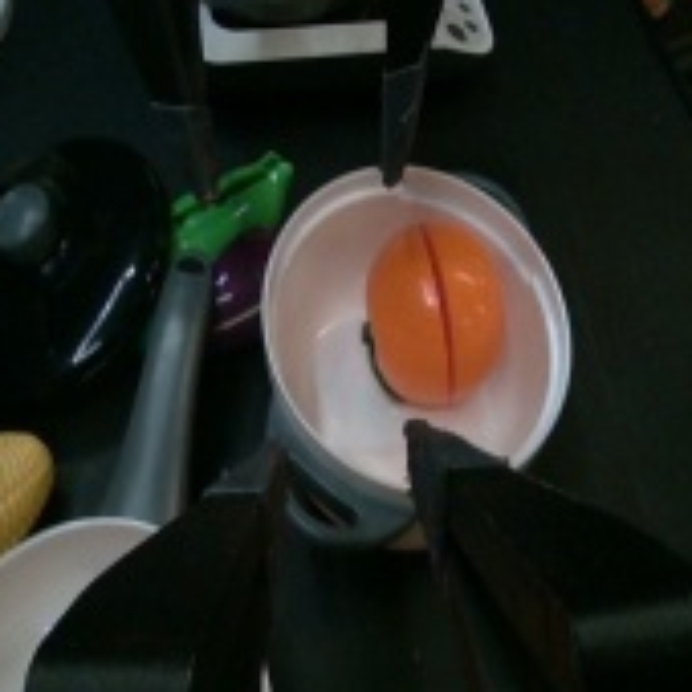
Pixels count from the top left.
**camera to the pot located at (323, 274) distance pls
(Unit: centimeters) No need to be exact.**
around 29cm

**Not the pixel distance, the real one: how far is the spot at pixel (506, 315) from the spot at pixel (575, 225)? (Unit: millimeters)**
around 113mm

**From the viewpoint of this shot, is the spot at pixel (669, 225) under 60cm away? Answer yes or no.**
yes

